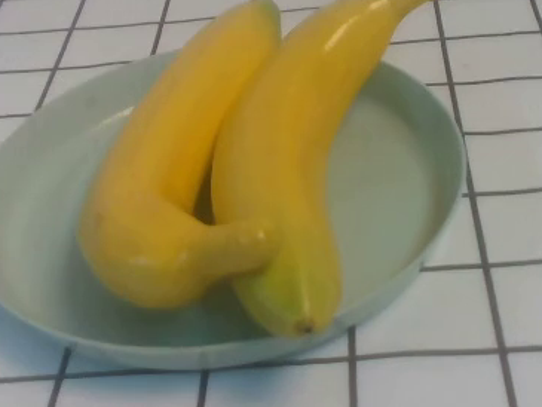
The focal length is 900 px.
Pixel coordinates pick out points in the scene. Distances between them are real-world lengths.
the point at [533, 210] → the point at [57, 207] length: 190 millimetres.
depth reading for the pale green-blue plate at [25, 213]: 369 millimetres.
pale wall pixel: Not in this picture.
